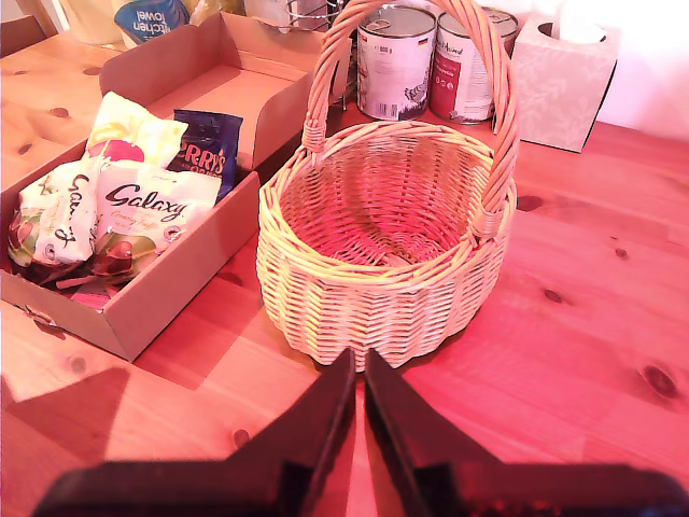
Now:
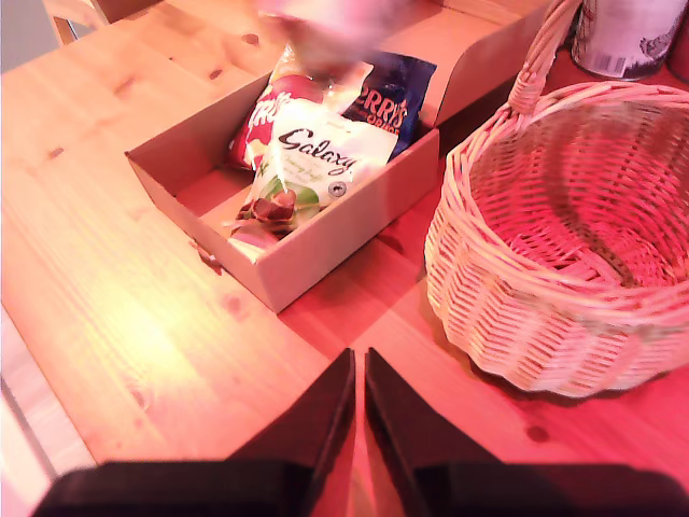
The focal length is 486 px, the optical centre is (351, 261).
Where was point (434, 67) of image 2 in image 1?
[241, 120]
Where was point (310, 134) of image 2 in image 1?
[137, 188]
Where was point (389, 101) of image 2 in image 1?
[207, 153]
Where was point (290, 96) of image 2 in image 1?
[110, 159]
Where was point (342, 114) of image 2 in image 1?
[166, 168]
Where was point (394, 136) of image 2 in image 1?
[217, 181]
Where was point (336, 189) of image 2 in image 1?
[171, 233]
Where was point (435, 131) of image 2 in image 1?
[254, 174]
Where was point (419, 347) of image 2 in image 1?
[269, 361]
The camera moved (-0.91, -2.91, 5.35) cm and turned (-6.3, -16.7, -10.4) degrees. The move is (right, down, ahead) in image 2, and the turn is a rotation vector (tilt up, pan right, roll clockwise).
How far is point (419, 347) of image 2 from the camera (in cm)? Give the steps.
Same point in image 1: (269, 361)
Lens distortion: small
Corrected for the turn = (269, 361) rotated by (6.3, 16.7, 10.4) degrees = (400, 302)
Shift in y = 302 - 347 = -45 px
Pixels from centre = 302 - 261 = 41 px
Depth = (focal length * move down - pixels from centre * move ahead) / shift = (486 * (-2.91) - 41 * 5.35) / (-45) = (-1414.26 - 219.35) / (-45) = -1633.61 / (-45) = 36.3 cm
